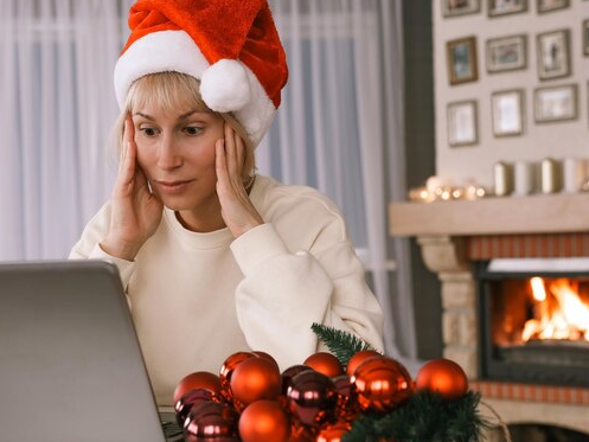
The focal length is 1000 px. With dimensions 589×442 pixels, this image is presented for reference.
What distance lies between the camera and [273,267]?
1.35m

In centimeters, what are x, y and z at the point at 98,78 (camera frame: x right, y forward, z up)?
(-97, 500, 71)

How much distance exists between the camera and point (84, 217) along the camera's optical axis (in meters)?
5.02

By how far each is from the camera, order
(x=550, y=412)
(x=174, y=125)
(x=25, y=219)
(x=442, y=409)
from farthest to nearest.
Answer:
(x=25, y=219) > (x=550, y=412) > (x=174, y=125) > (x=442, y=409)

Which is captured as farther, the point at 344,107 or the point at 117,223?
the point at 344,107

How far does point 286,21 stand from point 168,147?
3706 millimetres

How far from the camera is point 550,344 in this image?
418 centimetres

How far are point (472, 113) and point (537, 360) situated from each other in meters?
1.13

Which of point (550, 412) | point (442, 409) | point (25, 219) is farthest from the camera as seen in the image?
point (25, 219)

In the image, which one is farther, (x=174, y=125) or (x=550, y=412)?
(x=550, y=412)

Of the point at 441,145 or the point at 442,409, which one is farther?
the point at 441,145

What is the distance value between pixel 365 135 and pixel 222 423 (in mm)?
4284

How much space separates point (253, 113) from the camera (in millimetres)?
1588

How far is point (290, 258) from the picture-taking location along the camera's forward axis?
1.35m

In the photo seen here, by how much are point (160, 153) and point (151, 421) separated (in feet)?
2.26

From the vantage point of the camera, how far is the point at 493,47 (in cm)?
442

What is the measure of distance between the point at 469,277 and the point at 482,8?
1.20 m

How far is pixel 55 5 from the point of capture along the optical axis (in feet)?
16.5

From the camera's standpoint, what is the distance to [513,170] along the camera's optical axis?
432 centimetres

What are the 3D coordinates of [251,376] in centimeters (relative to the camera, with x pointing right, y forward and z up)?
(-4, 87, -13)

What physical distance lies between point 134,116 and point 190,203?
15cm

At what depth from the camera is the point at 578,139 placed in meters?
4.17

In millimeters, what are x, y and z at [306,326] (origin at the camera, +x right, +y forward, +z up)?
(16, 1315, -138)
